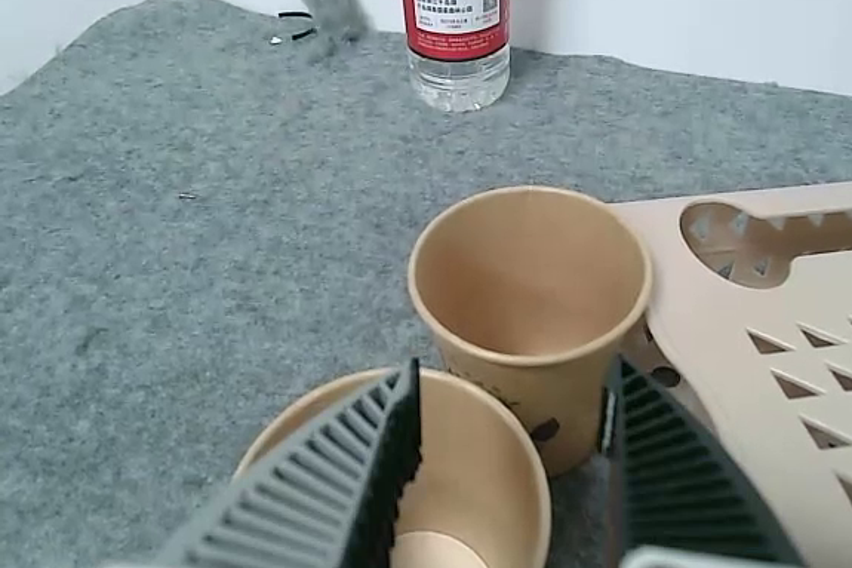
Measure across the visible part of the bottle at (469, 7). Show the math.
True size ≈ 5.7 cm
Edges: (403, 9), (510, 7)
Size in the image = √((510 − 403)² + (9 − 7)²) = 107 px
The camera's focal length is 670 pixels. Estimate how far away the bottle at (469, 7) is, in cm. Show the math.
Distance from the camera = focal length × true size / size in the image = 670 × 5.7 / 107 = 35.7 cm
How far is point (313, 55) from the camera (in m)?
0.432
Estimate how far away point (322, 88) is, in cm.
40.3
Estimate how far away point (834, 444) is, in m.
0.152
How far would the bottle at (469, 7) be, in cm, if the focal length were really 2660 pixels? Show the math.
Distance from the camera = focal length × true size / size in the image = 2660 × 5.7 / 107 = 141.7 cm
